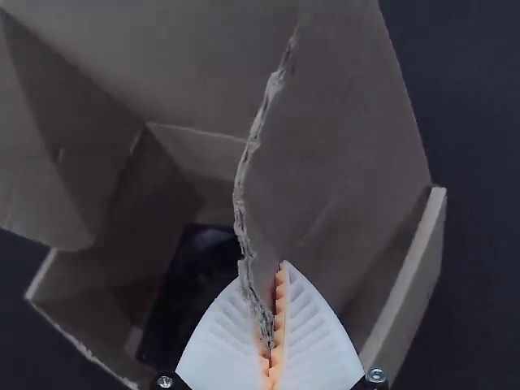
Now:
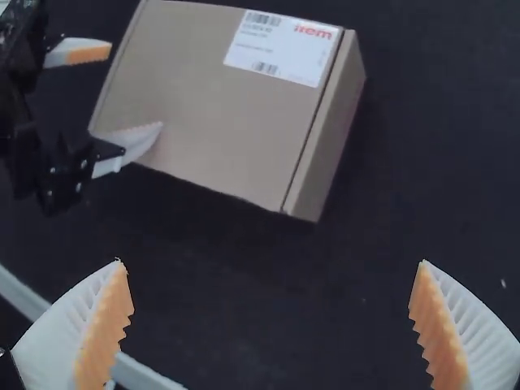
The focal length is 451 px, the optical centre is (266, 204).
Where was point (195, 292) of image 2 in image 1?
out of view
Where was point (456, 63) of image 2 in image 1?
out of view
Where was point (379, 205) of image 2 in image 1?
out of view
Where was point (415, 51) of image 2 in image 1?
[508, 217]
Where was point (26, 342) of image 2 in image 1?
on the gripper
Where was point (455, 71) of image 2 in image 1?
out of view
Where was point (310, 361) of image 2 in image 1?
out of view
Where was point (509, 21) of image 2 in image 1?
out of view
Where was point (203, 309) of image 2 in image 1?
out of view
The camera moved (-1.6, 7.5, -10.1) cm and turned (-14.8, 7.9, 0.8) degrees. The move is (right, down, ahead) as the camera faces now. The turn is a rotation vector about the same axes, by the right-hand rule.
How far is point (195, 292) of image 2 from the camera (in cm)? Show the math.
In image 1: out of view, so can't triangulate
Depth by eye ≈ 37.6 cm
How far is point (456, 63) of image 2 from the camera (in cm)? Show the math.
In image 1: out of view, so can't triangulate
Depth by eye ≈ 32.9 cm
